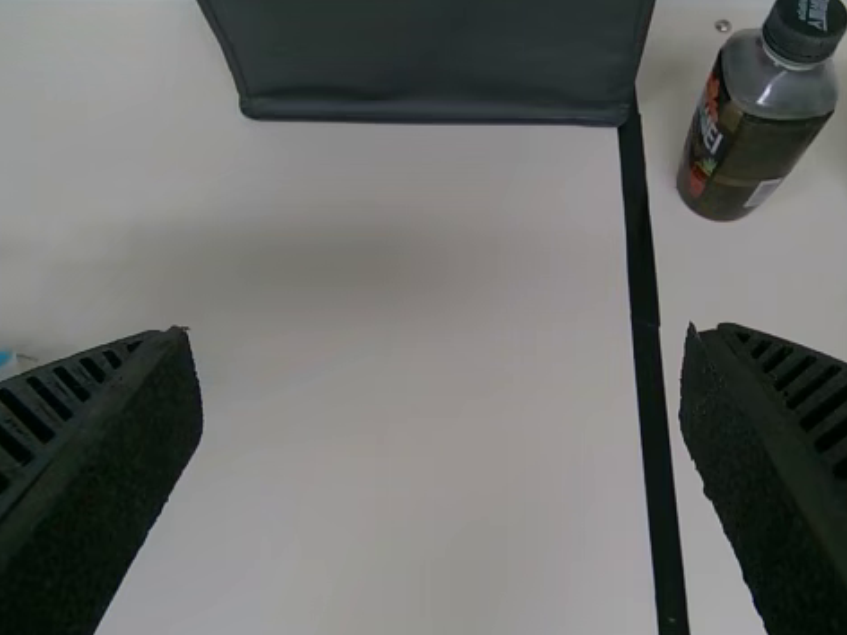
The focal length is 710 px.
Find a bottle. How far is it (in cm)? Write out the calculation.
Position in the image: (767, 103)
Endpoints: (707, 80), (822, 126)
Span in pixels = sqrt((822 - 707)^2 + (126 - 80)^2) = 124 px
Physical span: about 7.2 cm
Depth = focal length * physical span / span in pixels = 710 * 7.2 / 124 = 41.2 cm
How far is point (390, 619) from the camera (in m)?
0.40
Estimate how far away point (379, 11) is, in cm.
45.3
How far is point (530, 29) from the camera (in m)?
0.47
